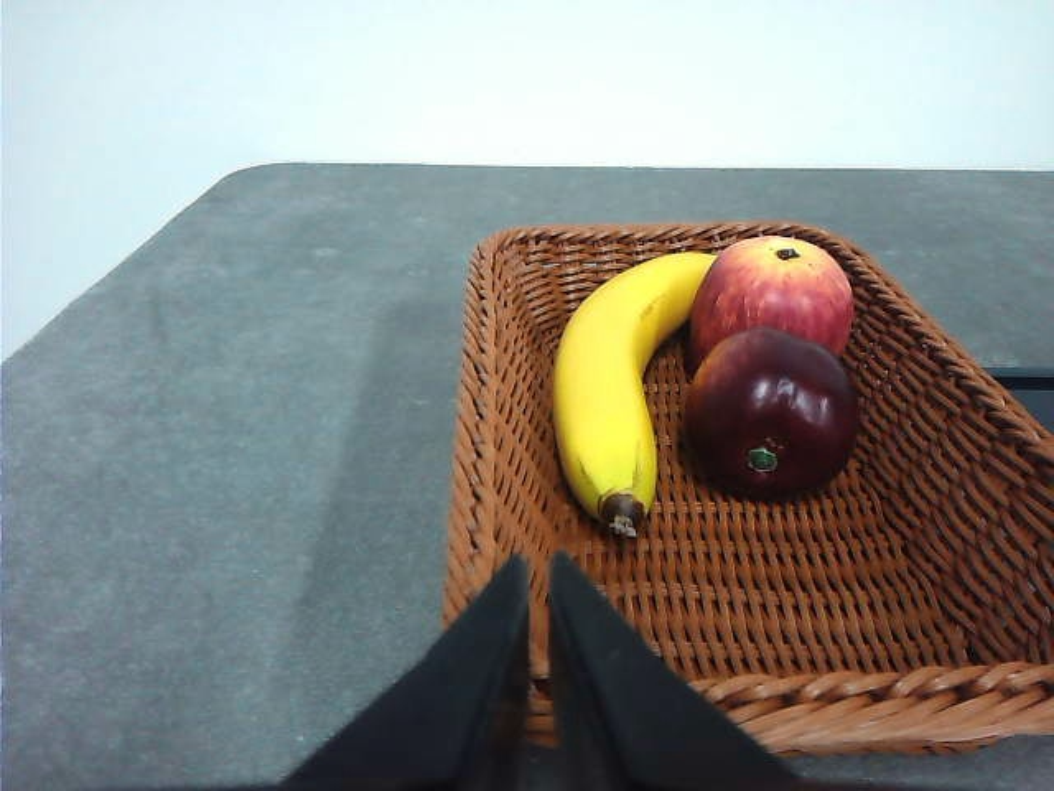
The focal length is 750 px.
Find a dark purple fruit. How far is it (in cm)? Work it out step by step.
Location: (769, 411)
Endpoints: (689, 392), (854, 439)
Apparent size = √((854 − 689)² + (439 − 392)²) = 172 px
Physical size ≈ 6.1 cm
Distance = focal length × physical size / apparent size = 750 × 6.1 / 172 = 26.6 cm
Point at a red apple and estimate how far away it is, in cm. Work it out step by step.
Location: (766, 280)
Endpoints: (693, 310), (849, 287)
Apparent size = √((849 − 693)² + (310 − 287)²) = 158 px
Physical size ≈ 6.6 cm
Distance = focal length × physical size / apparent size = 750 × 6.6 / 158 = 31.3 cm
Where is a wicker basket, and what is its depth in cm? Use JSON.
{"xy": [873, 613], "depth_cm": 25.1}
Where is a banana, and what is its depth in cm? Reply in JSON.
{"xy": [610, 341], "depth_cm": 31.7}
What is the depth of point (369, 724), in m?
0.08
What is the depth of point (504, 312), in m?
0.34
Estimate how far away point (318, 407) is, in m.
0.36
